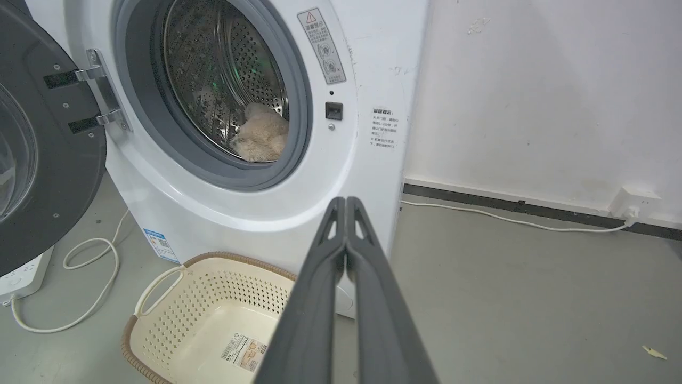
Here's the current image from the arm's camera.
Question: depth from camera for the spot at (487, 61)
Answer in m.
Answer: about 0.673 m

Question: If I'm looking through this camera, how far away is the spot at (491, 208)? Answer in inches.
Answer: about 35.0 in

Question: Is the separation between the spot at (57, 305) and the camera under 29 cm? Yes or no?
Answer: no

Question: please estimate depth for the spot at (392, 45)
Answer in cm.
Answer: about 25.7 cm

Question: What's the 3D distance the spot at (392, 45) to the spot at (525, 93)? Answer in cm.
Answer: about 63.1 cm

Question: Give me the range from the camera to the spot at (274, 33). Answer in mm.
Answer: about 302 mm

